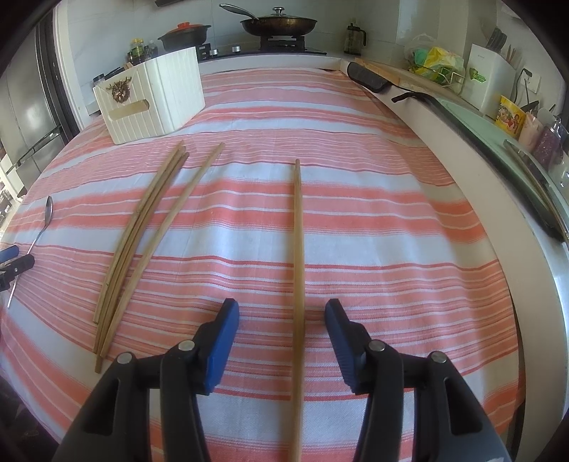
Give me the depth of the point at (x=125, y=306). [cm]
11.8 cm from the camera.
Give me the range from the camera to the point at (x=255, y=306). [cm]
I'd estimate 12.2 cm.
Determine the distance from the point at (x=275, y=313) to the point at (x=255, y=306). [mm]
Best guess: 12 mm.
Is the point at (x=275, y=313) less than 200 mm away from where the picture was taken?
yep
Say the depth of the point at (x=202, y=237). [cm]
It's 14.9 cm away.
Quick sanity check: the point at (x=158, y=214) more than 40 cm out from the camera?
nope
